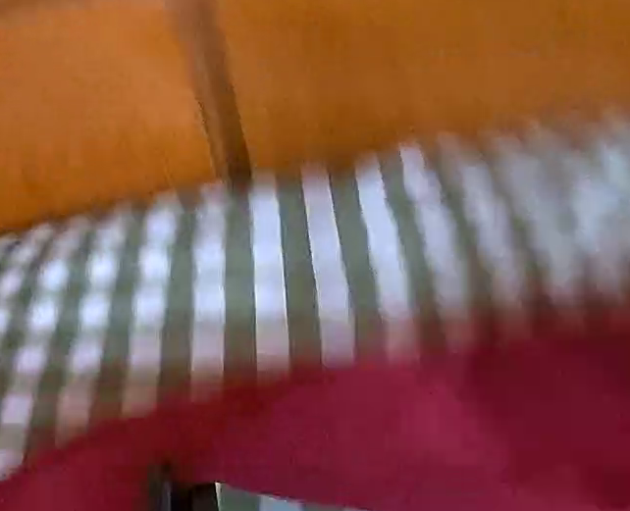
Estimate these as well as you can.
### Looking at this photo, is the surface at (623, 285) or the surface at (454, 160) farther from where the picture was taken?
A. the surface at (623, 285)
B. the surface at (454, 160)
B

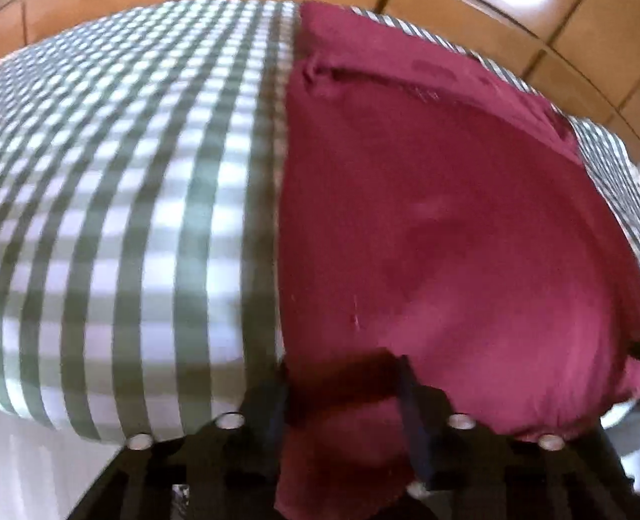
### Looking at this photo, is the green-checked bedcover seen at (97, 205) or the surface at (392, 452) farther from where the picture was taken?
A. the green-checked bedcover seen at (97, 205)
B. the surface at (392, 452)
A

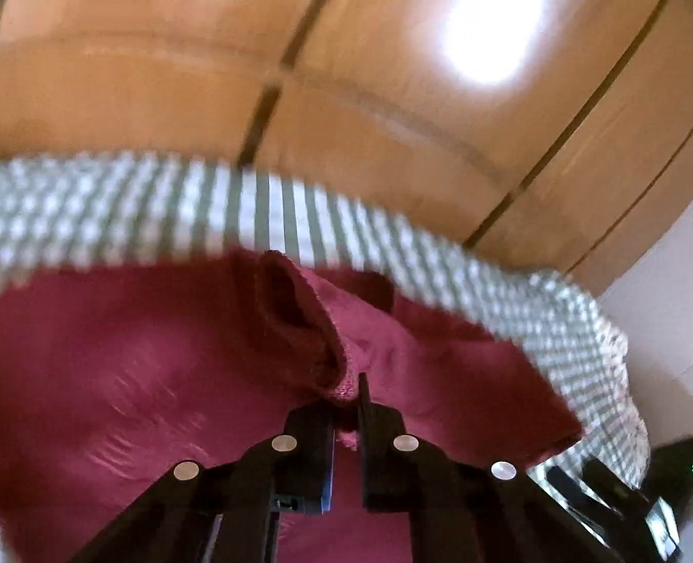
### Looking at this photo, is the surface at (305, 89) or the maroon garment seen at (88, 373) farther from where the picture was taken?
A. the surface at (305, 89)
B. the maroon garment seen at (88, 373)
A

